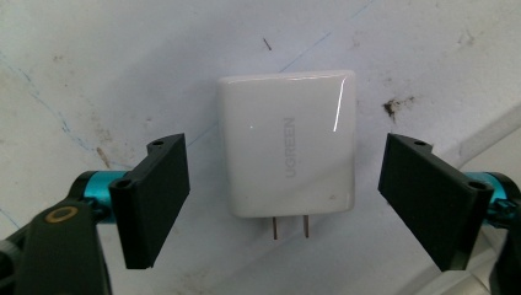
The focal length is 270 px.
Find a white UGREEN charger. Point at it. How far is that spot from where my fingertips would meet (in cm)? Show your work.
Where the fingertips would meet: at (284, 162), depth ≈ 11.2 cm
White UGREEN charger: at (286, 112), depth ≈ 8.5 cm
Forward = object depth - fingertip depth = 8.5 - 11.2 = -2.7 cm
Right of the fingertips ≈ -0.2 cm
Down from the fingertips ≈ -1.8 cm
Distance = sqrt(forward^2 + right^2 + down^2) = sqrt((-2.7)^2 + (-0.2)^2 + (-1.8)^2) = 3.3 cm
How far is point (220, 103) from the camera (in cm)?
8.8
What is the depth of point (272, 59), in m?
0.109
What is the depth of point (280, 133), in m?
0.087
